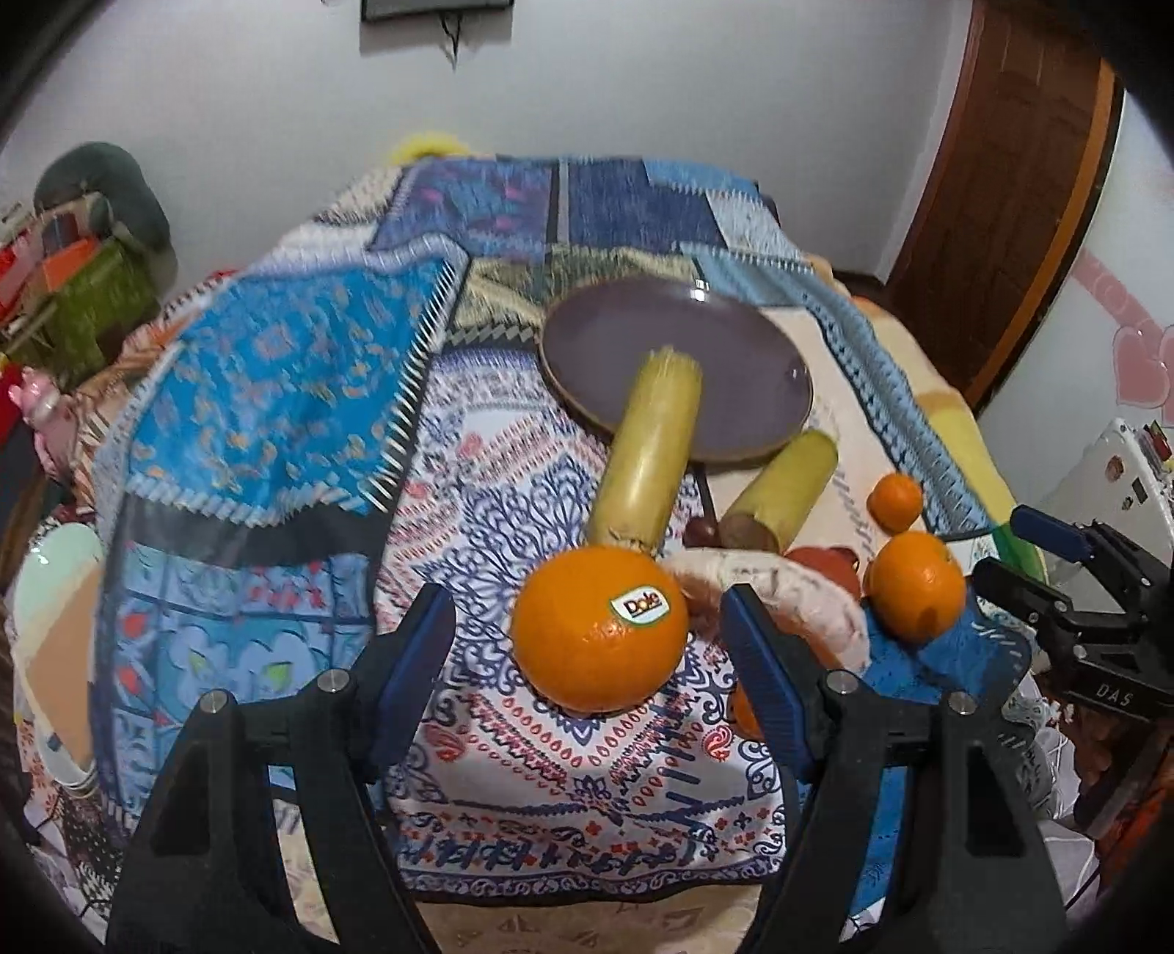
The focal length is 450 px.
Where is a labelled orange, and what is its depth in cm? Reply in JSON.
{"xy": [601, 621], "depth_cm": 14.1}
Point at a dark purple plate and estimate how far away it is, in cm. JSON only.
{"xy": [601, 332], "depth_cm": 31.5}
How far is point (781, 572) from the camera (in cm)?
14.9
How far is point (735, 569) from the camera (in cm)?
15.8
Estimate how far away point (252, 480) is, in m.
0.211
